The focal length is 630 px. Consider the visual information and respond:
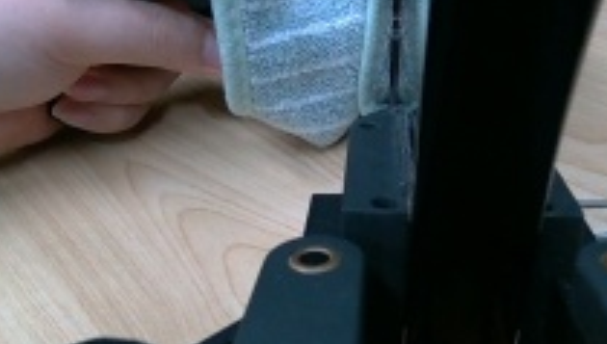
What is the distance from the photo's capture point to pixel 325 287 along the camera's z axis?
0.069 meters

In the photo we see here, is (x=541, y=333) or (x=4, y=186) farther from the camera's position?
(x=4, y=186)

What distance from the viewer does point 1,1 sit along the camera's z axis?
0.225m

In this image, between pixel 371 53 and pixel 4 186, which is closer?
pixel 371 53

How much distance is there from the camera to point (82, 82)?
251mm

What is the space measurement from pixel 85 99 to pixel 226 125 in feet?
0.186

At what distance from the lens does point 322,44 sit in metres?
0.203

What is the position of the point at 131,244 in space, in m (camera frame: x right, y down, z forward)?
(-0.059, 0.025, 0.232)

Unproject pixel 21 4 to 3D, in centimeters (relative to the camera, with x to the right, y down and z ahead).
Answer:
(-9.5, -5.7, 22.4)

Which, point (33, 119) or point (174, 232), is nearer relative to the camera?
point (174, 232)

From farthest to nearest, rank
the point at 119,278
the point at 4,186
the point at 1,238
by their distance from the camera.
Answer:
the point at 4,186 > the point at 1,238 > the point at 119,278

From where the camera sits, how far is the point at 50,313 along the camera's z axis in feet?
0.704

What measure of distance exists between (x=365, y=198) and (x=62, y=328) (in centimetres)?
15.6

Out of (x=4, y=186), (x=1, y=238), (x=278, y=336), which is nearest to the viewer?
(x=278, y=336)

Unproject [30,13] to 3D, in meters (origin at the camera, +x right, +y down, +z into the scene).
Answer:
(-0.092, -0.054, 0.224)

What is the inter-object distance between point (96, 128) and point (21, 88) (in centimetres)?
3.8

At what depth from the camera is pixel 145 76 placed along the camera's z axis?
25.9 cm

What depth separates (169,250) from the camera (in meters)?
0.225

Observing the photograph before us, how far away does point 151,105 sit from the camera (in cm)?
30.4

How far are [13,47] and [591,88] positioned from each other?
0.710 feet

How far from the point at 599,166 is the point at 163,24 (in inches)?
6.34

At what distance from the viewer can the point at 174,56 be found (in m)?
0.233
